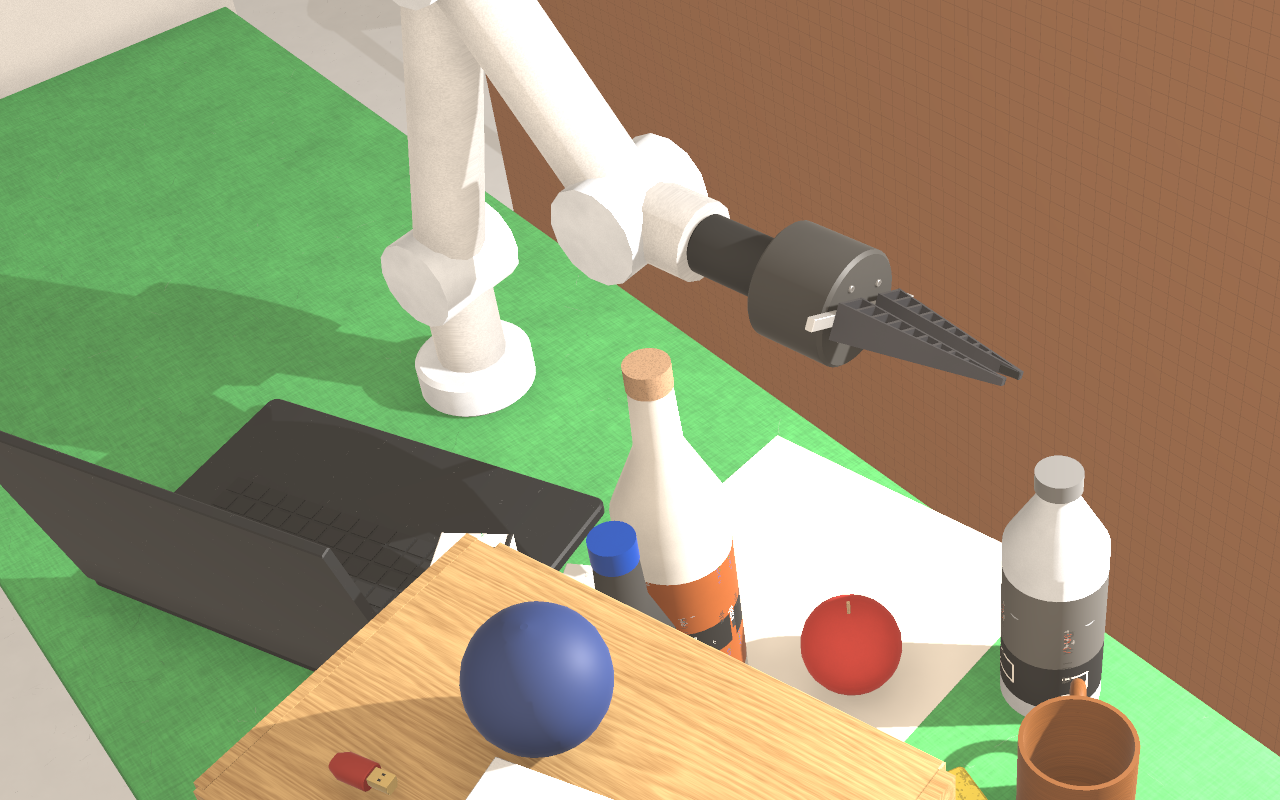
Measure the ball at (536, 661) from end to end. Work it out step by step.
True size: about 7.1 cm
Opposite edges: (536, 601), (536, 757)
Size in pixels = 757 - 601 = 156 px
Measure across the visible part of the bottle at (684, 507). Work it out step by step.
True size: about 7.4 cm
Opposite edges: (610, 517), (727, 502)
Size in pixels = sqrt((727 - 610)^2 + (517 - 502)^2) = 118 px
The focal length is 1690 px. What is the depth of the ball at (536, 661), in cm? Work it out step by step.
Depth = focal length * true size / size in pixels = 1690 * 7.1 / 156 = 76.9 cm
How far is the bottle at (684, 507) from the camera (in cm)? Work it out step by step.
Depth = focal length * true size / size in pixels = 1690 * 7.4 / 118 = 106.0 cm
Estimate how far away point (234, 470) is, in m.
1.436
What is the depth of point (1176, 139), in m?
1.413
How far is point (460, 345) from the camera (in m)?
1.441
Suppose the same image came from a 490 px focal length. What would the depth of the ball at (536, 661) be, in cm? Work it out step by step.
Depth = focal length * true size / size in pixels = 490 * 7.1 / 156 = 22.3 cm
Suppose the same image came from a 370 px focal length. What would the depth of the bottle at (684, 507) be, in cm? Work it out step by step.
Depth = focal length * true size / size in pixels = 370 * 7.4 / 118 = 23.2 cm
